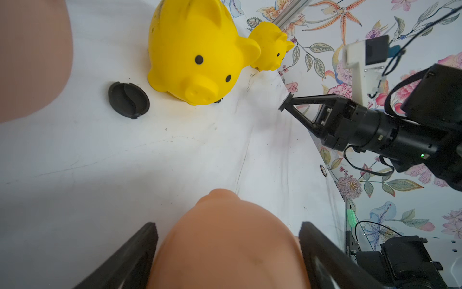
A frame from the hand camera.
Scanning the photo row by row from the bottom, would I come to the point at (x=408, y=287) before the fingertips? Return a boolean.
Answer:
true
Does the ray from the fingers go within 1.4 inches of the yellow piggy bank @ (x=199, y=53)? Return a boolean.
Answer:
false
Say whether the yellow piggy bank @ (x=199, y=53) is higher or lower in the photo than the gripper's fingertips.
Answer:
higher
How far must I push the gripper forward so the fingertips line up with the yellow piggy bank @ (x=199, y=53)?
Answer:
approximately 98 millimeters
